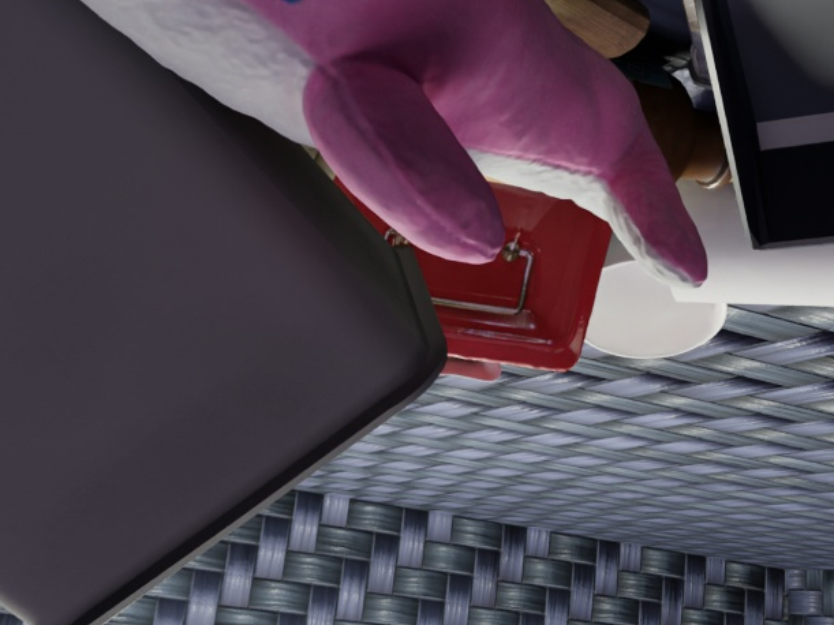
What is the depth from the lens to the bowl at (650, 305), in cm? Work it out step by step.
Opposite edges: (604, 262), (719, 331)
True size across the view ≈ 8.8 cm
Size in pixels = sqrt((719 - 604)^2 + (331 - 262)^2) = 134 px
Focal length ≈ 1250 px
Distance = focal length * true size / size in pixels = 1250 * 8.8 / 134 = 82.1 cm
